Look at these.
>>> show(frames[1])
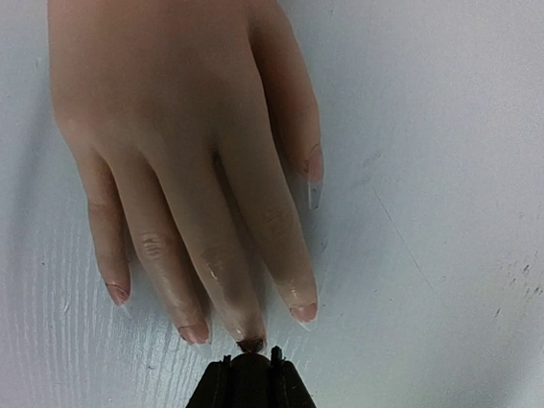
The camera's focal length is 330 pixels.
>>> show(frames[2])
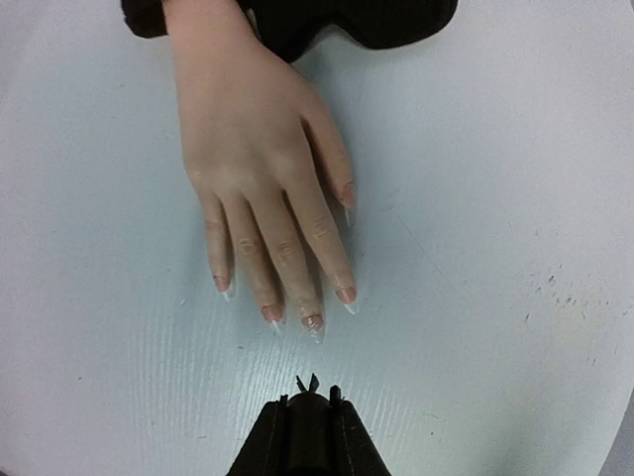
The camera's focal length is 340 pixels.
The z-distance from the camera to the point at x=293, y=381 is 0.20 m.
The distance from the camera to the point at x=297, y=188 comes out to 0.17 m.
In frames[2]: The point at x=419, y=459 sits 0.19 m from the camera.
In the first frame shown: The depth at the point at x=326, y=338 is 0.14 m.
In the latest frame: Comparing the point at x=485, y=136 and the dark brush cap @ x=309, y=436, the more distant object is the point at x=485, y=136.
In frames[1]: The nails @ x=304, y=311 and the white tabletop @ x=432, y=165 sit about 0.09 m from each other.
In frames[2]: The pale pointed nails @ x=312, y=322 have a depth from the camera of 0.18 m.
